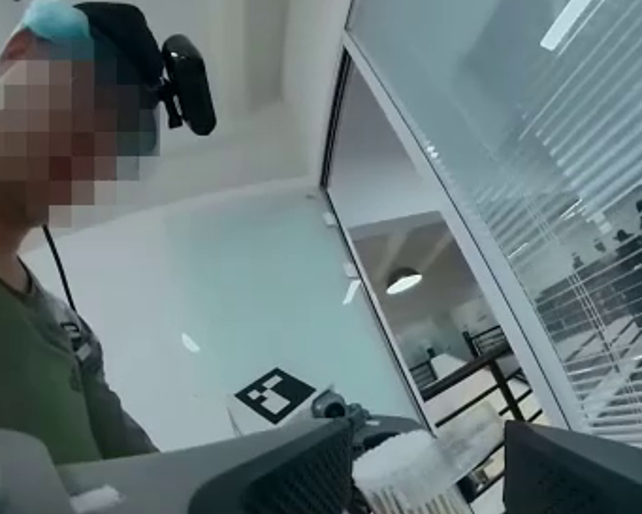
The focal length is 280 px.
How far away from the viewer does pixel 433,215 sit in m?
2.17

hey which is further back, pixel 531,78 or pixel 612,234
pixel 531,78

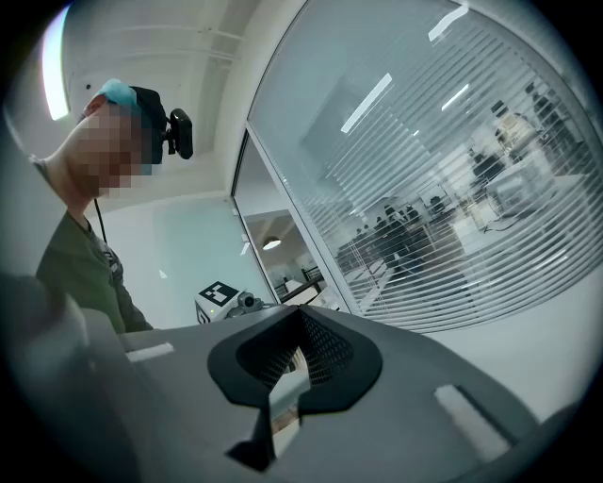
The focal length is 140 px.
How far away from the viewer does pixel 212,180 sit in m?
1.59

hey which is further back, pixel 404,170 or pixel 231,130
pixel 231,130

